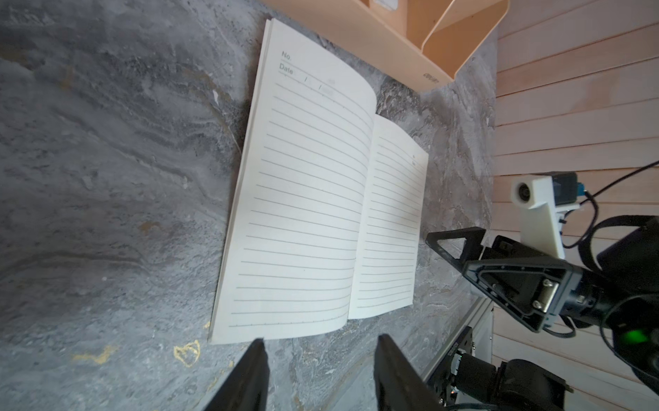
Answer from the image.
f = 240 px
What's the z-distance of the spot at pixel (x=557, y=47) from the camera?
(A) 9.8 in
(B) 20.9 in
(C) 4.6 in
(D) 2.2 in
(B)
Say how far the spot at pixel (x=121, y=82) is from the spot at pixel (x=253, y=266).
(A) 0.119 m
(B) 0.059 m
(A)
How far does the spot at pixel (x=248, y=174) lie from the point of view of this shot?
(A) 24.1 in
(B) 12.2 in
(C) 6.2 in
(C)
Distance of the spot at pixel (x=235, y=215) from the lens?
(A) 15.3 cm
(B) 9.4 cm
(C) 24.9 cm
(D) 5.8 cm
(A)
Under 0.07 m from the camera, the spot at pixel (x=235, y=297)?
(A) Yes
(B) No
(B)
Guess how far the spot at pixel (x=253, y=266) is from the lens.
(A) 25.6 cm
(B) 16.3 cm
(B)
